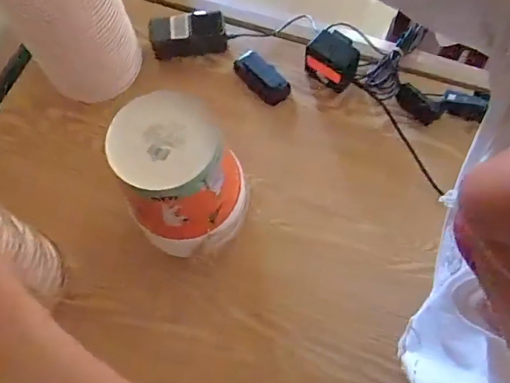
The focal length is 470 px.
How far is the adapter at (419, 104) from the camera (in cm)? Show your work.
Opposite edges: (397, 92), (440, 117)
Actual size ≈ 8.0 cm
Size in pixels = sqrt((440 - 397)^2 + (117 - 92)^2) = 50 px
Distance from the camera = focal length * actual size / size in pixels = 470 * 8.0 / 50 = 75.2 cm
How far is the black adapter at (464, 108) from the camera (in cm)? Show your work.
Opposite edges: (440, 101), (487, 109)
Actual size ≈ 7.5 cm
Size in pixels = sqrt((487 - 440)^2 + (109 - 101)^2) = 48 px
Distance from the camera = focal length * actual size / size in pixels = 470 * 7.5 / 48 = 73.4 cm
